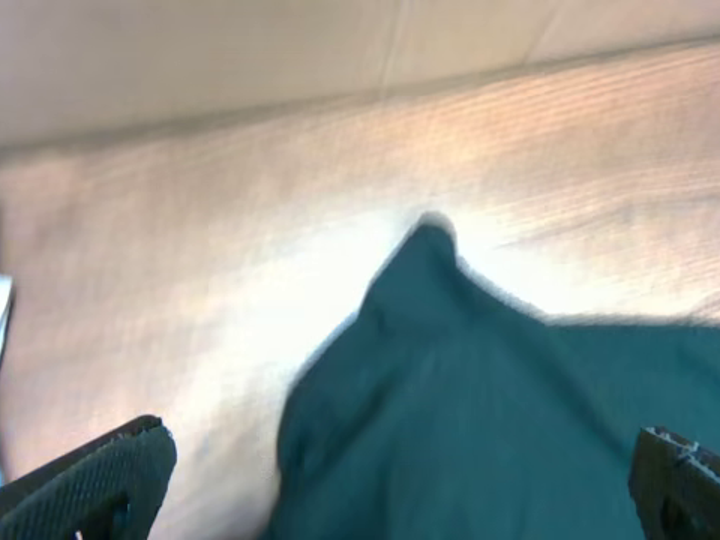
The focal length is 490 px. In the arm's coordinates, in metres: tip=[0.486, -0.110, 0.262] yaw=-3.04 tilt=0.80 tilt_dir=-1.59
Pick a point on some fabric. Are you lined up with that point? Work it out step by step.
Fabric: at (468, 410)
Going straight down, the gripper lands at: (353, 441)
Gap right in the picture ≈ 0.085 m
Gap up in the picture ≈ 0.023 m
Picture right, in the arm's axes = (cos(yaw), sin(yaw)) = (cos(-3.04), sin(-3.04)) = (-0.995, -0.101)
Picture up, in the arm's axes = (-sin(yaw), cos(yaw)) = (0.101, -0.995)
Move = gap right · picture right + gap up · picture up = 0.085 · (-0.995, -0.101) + 0.023 · (0.101, -0.995) = (-0.082, -0.031) m
Target = tip + move = (0.486, -0.110) + (-0.082, -0.031) = (0.404, -0.141) m
Length of the move = √((-0.082)² + (-0.031)²) = 0.088 m
Lined up (within 0.02 m)? 0.088 ≥ 0.02, so no
